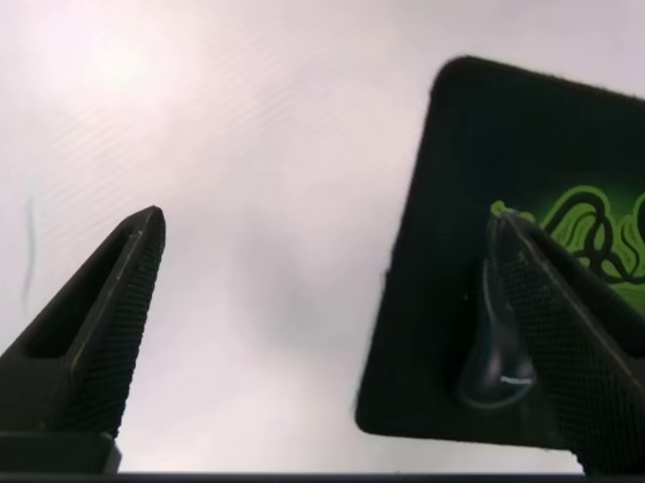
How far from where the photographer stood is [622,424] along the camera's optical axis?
0.078m

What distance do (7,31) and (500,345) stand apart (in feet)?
1.095

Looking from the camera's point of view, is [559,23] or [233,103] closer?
[233,103]

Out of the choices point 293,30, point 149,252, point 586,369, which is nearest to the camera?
point 586,369

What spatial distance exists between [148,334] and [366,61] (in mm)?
205

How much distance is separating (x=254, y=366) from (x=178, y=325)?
55mm

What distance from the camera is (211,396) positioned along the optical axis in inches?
10.62

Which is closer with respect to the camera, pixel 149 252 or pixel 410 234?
pixel 149 252

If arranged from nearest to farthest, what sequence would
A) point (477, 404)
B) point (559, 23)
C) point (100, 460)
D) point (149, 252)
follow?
point (100, 460) → point (149, 252) → point (559, 23) → point (477, 404)

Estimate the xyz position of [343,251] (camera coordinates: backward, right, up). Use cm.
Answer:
(-26.8, 1.2, -0.6)

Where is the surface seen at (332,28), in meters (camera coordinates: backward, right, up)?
(-0.241, 0.005, 0.118)

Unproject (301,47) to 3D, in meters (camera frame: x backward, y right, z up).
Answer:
(-0.240, -0.012, 0.108)

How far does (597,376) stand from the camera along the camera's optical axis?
0.083 metres

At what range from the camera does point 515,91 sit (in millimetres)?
269

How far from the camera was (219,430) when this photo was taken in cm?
27.5

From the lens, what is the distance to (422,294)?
28.4cm

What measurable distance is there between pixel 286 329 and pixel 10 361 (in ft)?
0.676

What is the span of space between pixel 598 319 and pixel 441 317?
0.205m

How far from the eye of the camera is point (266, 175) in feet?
0.819

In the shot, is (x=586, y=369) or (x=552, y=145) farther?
(x=552, y=145)

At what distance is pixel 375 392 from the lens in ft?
0.959

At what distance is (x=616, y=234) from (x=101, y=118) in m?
0.331

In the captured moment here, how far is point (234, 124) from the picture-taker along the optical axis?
241 mm
